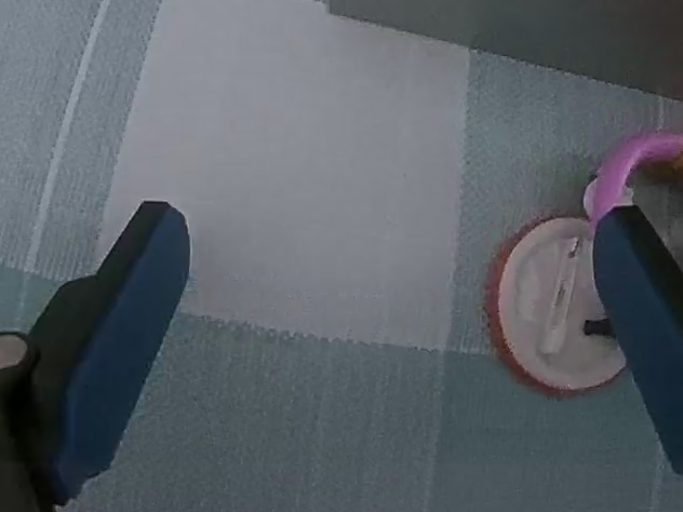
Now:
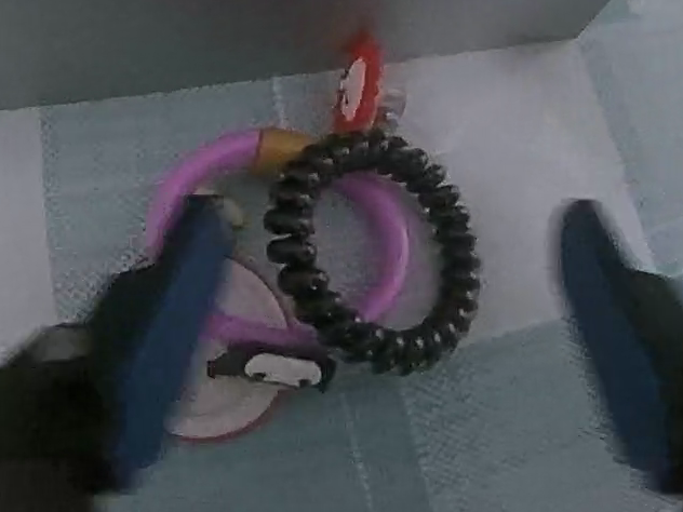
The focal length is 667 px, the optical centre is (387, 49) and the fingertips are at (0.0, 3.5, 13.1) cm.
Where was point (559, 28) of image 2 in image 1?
out of view
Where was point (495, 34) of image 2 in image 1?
out of view
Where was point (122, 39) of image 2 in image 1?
[581, 10]
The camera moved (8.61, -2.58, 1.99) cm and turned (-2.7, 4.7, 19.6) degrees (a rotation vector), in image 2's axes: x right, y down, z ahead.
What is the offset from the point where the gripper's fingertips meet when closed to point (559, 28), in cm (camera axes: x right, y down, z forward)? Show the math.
Match in image 1: out of view, so can't triangulate
Depth by eye ≈ 17.3 cm
Right of the camera = (x - centre x) · depth / focal length = (559 - 387) · 17.3 / 667 = 4.5 cm
Down from the camera = (y - centre y) · depth / focal length = (28 - 49) · 17.3 / 667 = -0.5 cm
Offset = (right, down, depth) - fingertips = (4.5, -0.5, 17.3) - (0.0, 3.5, 13.1) = (4.5, -4.0, 4.2) cm
Is that point where the fingertips would close? no
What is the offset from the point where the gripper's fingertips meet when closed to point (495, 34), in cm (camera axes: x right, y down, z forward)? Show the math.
Match in image 1: out of view, so can't triangulate
Depth by eye ≈ 16.6 cm
Right of the camera = (x - centre x) · depth / focal length = (495 - 387) · 16.6 / 667 = 2.7 cm
Down from the camera = (y - centre y) · depth / focal length = (34 - 49) · 16.6 / 667 = -0.4 cm
Offset = (right, down, depth) - fingertips = (2.7, -0.4, 16.6) - (0.0, 3.5, 13.1) = (2.7, -3.9, 3.5) cm
Is that point where the fingertips would close? no
